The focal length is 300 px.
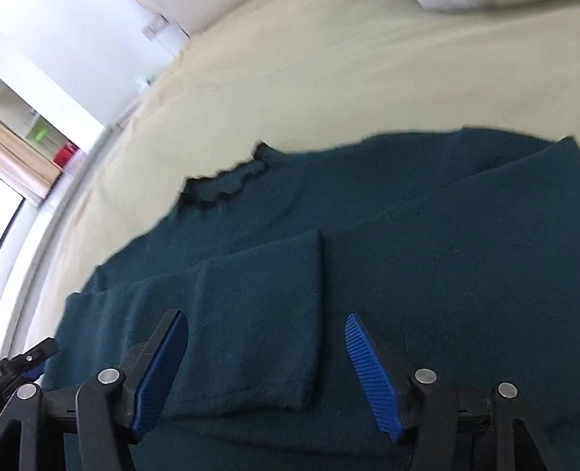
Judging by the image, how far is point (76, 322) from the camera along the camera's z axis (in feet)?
0.798

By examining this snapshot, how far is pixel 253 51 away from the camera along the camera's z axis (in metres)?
0.469

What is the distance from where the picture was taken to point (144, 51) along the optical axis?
1414 mm

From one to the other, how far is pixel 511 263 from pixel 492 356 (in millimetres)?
38

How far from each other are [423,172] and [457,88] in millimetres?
87

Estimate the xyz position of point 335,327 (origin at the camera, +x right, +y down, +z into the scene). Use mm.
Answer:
(21, 40, 129)

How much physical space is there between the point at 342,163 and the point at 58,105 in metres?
1.917

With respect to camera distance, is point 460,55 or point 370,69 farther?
point 370,69

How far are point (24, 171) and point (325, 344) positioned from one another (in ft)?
7.571

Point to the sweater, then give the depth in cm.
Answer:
(446, 267), 11.3 cm

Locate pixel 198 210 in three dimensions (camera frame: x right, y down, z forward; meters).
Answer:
(-0.072, -0.020, 0.234)

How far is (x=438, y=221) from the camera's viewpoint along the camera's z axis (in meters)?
0.124

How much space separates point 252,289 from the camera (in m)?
0.164

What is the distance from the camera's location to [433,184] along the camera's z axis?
0.442 feet

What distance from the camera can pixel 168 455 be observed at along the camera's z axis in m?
0.125

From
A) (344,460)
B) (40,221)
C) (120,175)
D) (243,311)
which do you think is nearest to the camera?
(344,460)

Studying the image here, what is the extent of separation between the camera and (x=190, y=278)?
0.640ft

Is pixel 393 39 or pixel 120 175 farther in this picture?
pixel 120 175
